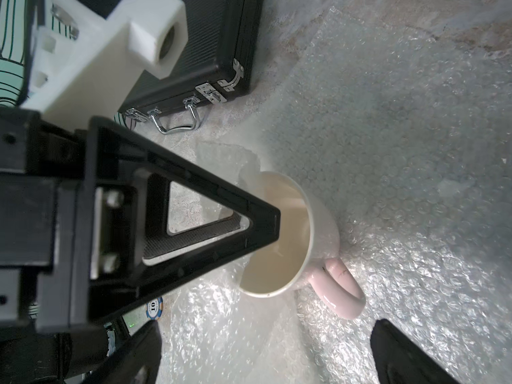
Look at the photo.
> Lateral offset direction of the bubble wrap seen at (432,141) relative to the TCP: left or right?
right
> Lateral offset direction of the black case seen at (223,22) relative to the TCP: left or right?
left
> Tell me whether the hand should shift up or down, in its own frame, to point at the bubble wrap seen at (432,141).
up
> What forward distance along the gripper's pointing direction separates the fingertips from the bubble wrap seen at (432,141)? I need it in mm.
146
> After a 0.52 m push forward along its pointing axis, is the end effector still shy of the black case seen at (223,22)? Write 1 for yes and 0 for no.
0
